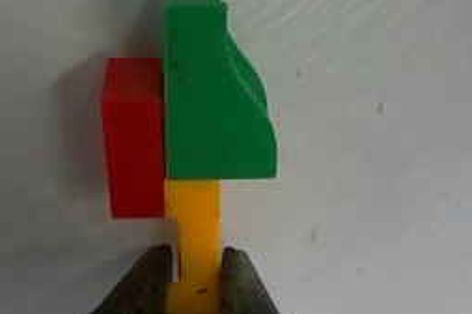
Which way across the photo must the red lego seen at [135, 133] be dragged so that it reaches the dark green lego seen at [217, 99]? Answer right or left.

right

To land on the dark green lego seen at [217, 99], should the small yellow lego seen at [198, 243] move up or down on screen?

up

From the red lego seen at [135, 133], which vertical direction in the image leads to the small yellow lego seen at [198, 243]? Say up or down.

down

